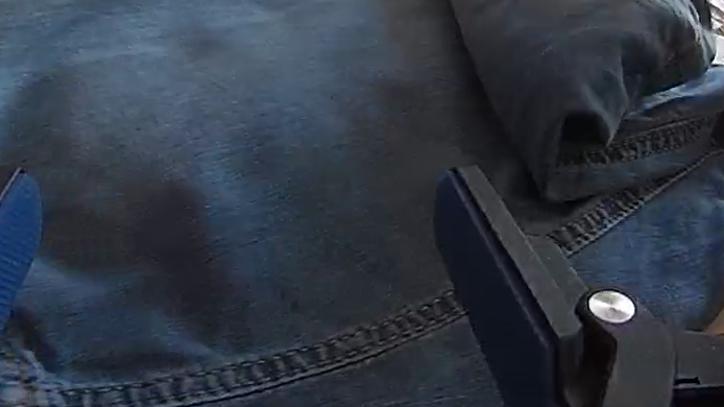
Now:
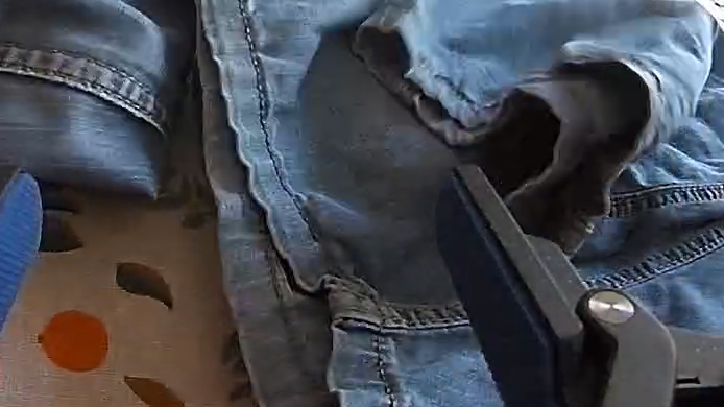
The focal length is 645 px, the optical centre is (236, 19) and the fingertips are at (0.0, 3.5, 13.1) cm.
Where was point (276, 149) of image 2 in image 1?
out of view
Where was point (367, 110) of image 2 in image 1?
[66, 128]
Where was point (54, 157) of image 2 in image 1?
out of view
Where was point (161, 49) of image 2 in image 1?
out of view
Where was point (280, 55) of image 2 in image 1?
out of view
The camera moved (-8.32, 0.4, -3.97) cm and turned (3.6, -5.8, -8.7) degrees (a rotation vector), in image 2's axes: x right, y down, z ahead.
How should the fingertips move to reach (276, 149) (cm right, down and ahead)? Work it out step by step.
Same point in image 1: out of view, so can't triangulate
Estimated depth ≈ 19.5 cm
Right of the camera = (x - centre x) · depth / focal length = (276 - 236) · 19.5 / 645 = 1.2 cm
Down from the camera = (y - centre y) · depth / focal length = (149 - 19) · 19.5 / 645 = 3.9 cm
Offset = (right, down, depth) - fingertips = (1.2, 3.9, 19.5) - (0.0, 3.5, 13.1) = (1.2, 0.4, 6.4) cm
Between the fingers? no
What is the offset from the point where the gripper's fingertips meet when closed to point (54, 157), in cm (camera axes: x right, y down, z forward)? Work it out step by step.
Same point in image 1: out of view, so can't triangulate
Estimated depth ≈ 16.4 cm
Right of the camera ≈ -4.8 cm
Down from the camera ≈ 3.7 cm
Offset = (right, down, depth) - fingertips = (-4.8, 3.7, 16.4) - (0.0, 3.5, 13.1) = (-4.8, 0.2, 3.3) cm
Between the fingers? no
